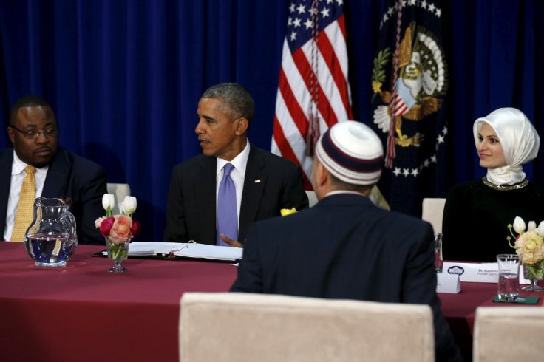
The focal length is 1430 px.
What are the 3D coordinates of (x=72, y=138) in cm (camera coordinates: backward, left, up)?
(-1047, 147, 31)

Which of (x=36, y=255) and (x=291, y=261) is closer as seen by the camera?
(x=291, y=261)

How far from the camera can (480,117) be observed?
898 cm

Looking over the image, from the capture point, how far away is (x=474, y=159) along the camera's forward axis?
928 cm

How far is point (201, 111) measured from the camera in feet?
25.9

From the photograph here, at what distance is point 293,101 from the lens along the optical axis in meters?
9.37

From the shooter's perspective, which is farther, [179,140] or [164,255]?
[179,140]

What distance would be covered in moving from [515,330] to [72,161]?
560cm

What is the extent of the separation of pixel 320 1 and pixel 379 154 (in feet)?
17.7

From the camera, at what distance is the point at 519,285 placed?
5012 millimetres

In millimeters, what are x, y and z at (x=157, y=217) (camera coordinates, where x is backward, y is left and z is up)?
(-10294, 824, -264)

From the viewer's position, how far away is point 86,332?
4.77 metres

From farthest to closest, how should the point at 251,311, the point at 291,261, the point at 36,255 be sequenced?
the point at 36,255, the point at 291,261, the point at 251,311

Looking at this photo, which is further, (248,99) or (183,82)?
(183,82)

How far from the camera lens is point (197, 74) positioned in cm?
989

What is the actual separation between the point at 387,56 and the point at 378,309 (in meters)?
6.15

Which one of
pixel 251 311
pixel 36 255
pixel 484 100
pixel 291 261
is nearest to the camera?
pixel 251 311

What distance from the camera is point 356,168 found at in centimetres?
390

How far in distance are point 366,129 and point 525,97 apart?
16.4 ft

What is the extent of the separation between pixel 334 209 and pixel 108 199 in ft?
6.45

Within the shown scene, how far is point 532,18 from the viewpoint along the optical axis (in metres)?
8.78

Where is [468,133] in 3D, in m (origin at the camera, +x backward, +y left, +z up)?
(-9.26, -1.27, 0.31)

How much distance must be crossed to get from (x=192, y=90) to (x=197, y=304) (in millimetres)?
6827
